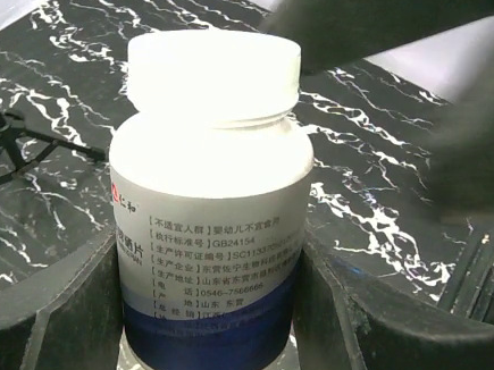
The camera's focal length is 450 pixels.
To grasp the white cap at pixel column 214, row 74, the gripper must open about 4 centimetres.
The distance between the camera and the white cap at pixel column 214, row 74 comes out to 9 centimetres.
